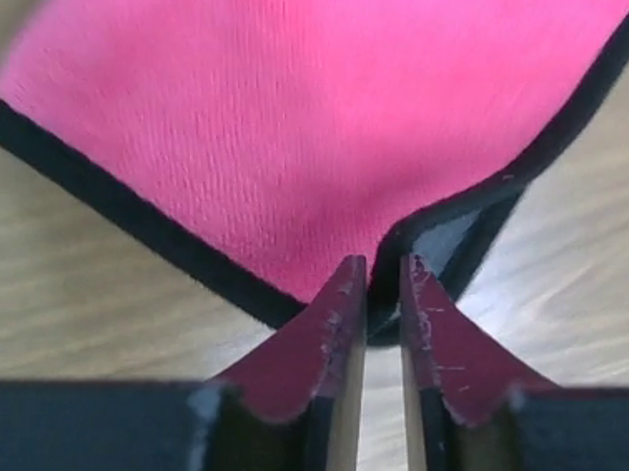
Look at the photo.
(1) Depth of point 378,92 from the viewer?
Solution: 19.3 cm
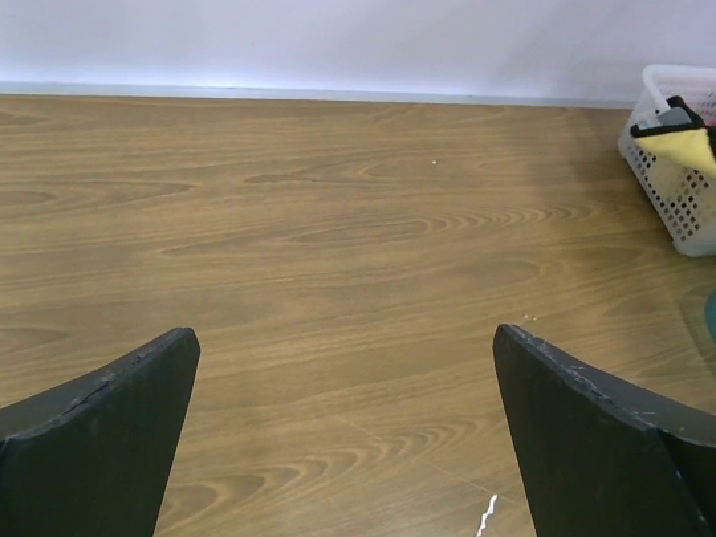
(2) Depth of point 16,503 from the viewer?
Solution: 6.8 cm
